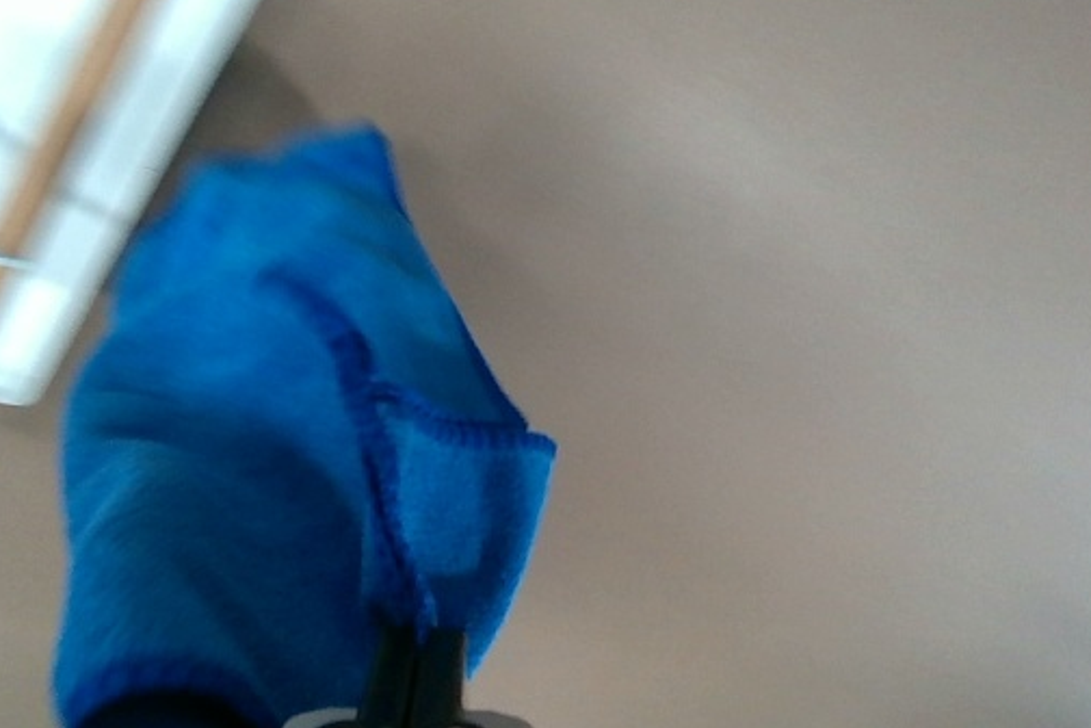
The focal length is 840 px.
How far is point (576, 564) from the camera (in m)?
0.532
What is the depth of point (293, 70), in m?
0.352
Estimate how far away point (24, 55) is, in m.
0.323
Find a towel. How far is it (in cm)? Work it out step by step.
Position in the image: (304, 469)
Edges: (63, 496), (494, 381)
Size in the image = √((494 - 63)² + (496 - 381)²) = 446 px
Actual size ≈ 9.7 cm
Depth = focal length · actual size / size in the image = 840 · 9.7 / 446 = 18.3 cm
